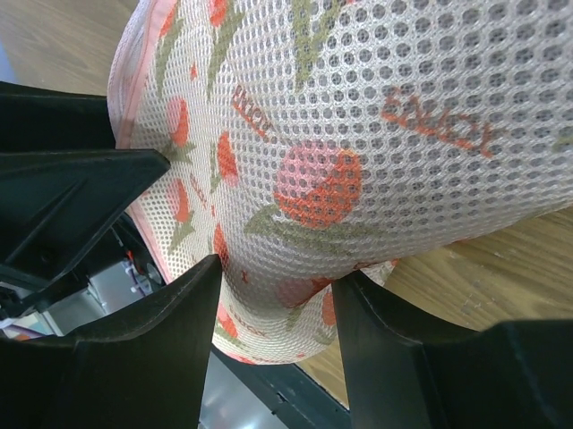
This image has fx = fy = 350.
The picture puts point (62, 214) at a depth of 0.16 m.
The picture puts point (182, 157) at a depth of 0.16 m.
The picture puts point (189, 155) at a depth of 0.15 m.
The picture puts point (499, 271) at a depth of 0.14 m.
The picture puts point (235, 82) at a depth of 0.10 m.
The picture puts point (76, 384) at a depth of 0.05 m.
